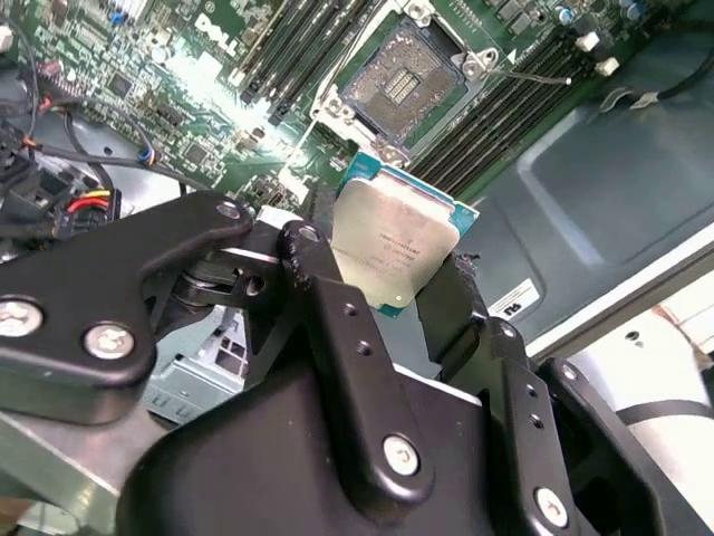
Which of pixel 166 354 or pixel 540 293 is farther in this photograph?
pixel 166 354

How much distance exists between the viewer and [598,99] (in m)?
0.27

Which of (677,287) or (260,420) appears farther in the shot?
(677,287)

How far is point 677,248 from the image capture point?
16.3 cm

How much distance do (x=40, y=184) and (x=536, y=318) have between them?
0.27m

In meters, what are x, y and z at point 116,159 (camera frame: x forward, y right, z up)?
(0.280, -0.152, 0.068)

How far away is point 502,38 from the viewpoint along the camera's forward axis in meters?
0.25

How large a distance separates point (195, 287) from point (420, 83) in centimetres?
21.6

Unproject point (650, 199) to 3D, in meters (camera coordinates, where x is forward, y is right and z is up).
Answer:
(0.199, 0.135, 0.030)

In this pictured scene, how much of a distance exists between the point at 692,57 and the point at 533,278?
0.14 metres

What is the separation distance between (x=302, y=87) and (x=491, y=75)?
0.11 meters

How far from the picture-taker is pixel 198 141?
29.0 cm

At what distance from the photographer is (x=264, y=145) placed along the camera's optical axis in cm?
29.2

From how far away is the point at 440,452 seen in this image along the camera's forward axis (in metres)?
0.07

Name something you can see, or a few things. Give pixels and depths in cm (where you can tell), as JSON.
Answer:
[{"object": "thin wire lever", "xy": [536, 78]}, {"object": "cpu", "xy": [396, 237], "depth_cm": 14.5}]

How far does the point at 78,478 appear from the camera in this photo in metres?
0.06

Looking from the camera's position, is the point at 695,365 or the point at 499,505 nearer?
the point at 499,505

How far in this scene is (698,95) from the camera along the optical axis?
0.21m
